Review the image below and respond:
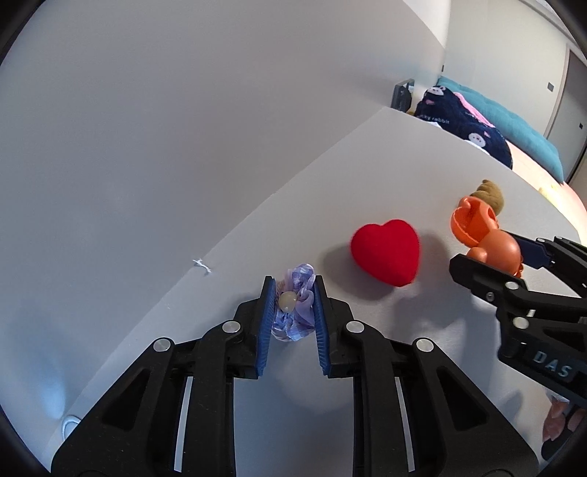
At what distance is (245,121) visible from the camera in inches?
4.90

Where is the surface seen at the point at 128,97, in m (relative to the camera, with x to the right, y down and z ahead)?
(-0.068, -0.056, 0.061)

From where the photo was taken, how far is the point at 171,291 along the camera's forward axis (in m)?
0.13

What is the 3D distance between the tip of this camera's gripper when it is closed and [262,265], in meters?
0.03

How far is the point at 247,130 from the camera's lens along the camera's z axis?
5.12 inches

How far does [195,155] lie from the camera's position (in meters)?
0.11

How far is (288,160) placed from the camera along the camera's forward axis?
0.18m

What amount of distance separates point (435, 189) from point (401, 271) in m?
0.13

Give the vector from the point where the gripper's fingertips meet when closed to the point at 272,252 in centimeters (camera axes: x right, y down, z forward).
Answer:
(-1.5, -2.3, 2.3)

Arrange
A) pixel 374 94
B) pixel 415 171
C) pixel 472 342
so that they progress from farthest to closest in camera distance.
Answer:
1. pixel 374 94
2. pixel 415 171
3. pixel 472 342

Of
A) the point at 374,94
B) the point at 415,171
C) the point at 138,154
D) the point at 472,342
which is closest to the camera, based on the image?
the point at 138,154

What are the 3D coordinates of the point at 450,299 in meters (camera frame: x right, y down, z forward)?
(0.110, 0.045, 0.127)

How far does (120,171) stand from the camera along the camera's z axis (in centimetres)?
7.5

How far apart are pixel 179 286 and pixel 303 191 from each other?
4.92 inches

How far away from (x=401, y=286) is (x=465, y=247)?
89mm

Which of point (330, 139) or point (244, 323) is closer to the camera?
point (244, 323)

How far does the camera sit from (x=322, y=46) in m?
0.13

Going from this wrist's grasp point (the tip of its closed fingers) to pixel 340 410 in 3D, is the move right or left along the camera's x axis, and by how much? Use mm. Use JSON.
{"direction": "right", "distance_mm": 25}

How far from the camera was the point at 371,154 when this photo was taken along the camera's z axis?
231 millimetres

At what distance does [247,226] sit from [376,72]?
275 mm

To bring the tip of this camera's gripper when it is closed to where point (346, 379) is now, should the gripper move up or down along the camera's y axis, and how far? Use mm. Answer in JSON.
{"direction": "down", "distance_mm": 44}

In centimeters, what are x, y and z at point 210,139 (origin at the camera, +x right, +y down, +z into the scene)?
(-4.6, -5.2, 11.1)

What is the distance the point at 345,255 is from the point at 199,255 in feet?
0.33

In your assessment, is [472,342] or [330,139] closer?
[472,342]

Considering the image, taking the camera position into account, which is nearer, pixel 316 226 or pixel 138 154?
pixel 138 154

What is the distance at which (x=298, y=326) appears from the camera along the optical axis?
4.34 inches

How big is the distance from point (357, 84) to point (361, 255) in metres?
0.21
